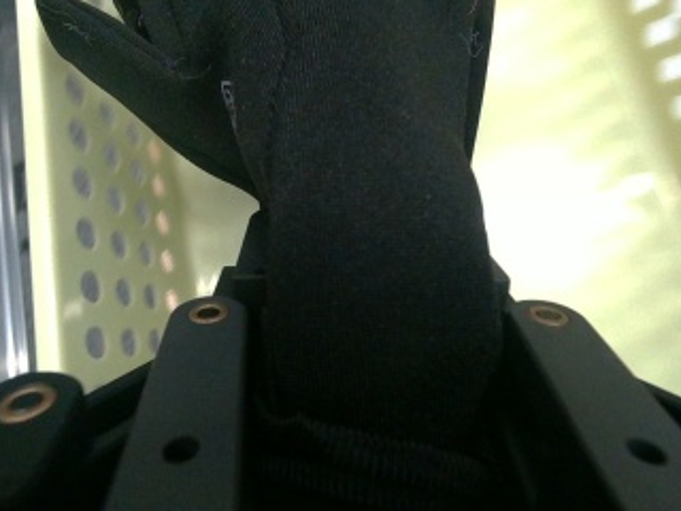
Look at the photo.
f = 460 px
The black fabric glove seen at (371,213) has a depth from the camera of 7 cm.
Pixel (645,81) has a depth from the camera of 18 cm.
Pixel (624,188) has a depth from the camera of 17 cm.
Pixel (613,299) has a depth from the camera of 17 cm.
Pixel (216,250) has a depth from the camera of 17 cm.
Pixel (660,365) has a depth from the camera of 16 cm.
